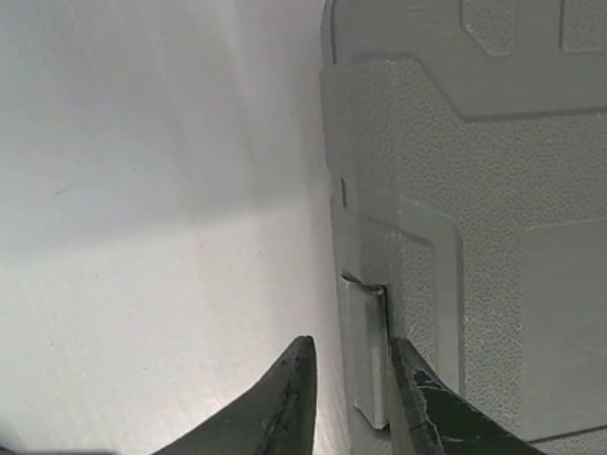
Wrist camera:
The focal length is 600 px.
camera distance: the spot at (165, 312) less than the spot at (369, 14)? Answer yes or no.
No.
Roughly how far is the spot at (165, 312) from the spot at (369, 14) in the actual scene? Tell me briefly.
Roughly 4.2 inches.
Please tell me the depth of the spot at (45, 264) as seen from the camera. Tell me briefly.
7.1 inches from the camera.
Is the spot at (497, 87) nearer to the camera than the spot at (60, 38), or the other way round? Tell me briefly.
The spot at (497, 87), by the look of it.
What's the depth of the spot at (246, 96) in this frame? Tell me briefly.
Its depth is about 7.1 inches.
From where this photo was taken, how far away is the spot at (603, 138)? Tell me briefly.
The depth is 5.9 inches.
